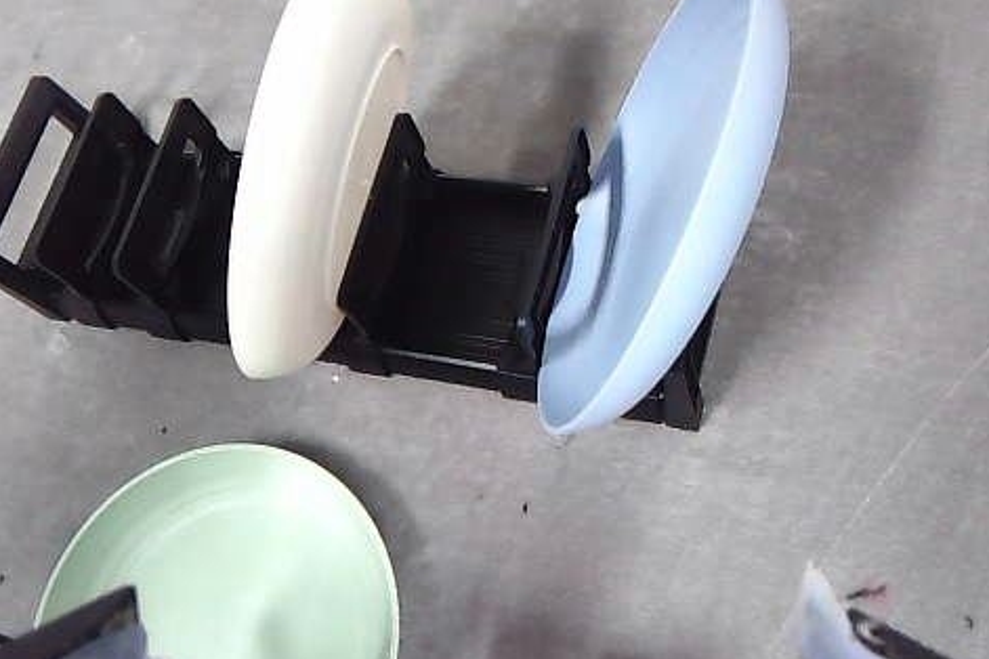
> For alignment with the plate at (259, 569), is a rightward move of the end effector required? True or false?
false
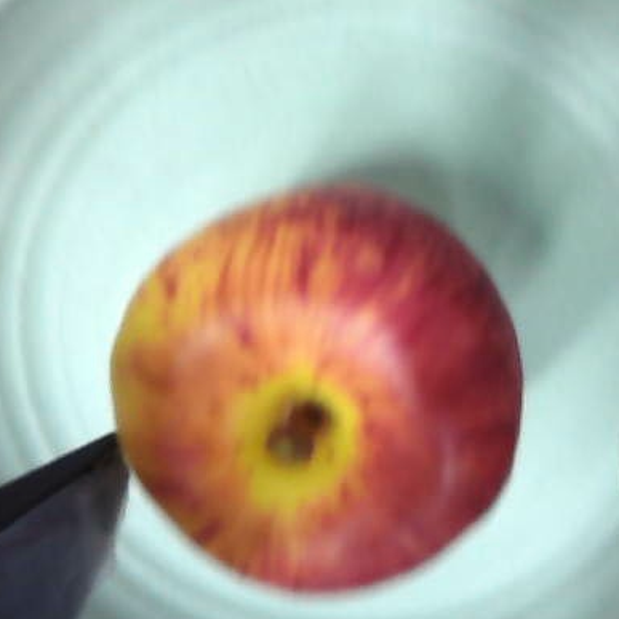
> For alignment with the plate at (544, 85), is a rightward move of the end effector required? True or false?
true
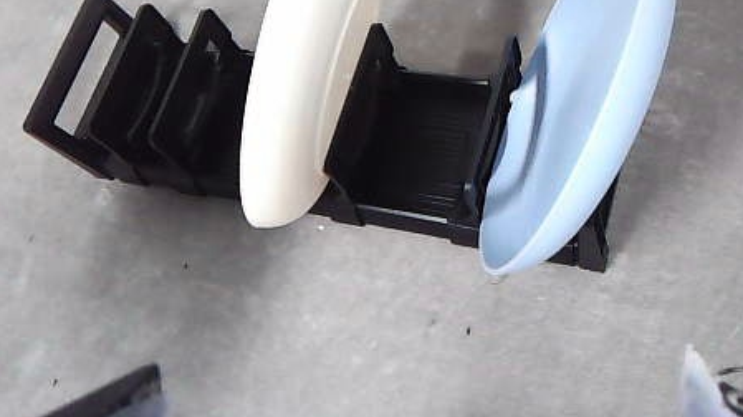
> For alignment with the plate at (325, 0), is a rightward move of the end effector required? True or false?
false
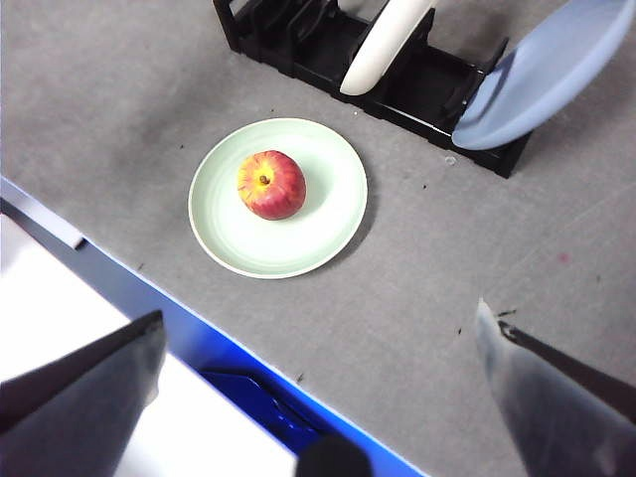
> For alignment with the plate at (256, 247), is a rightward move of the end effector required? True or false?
false
